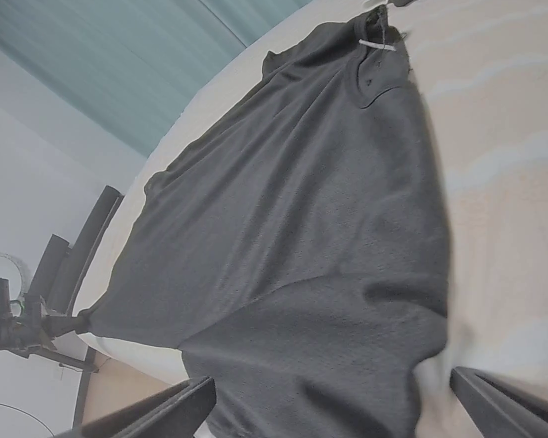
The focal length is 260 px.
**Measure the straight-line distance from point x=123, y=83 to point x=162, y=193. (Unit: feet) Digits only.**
6.7

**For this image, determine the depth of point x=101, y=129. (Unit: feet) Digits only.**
7.7

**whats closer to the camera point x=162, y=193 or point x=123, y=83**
point x=162, y=193

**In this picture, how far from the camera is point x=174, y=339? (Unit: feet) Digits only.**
0.7

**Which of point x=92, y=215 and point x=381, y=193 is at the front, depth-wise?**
point x=381, y=193

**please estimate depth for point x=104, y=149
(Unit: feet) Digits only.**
7.7

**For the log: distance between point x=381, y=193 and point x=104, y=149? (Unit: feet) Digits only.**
9.5

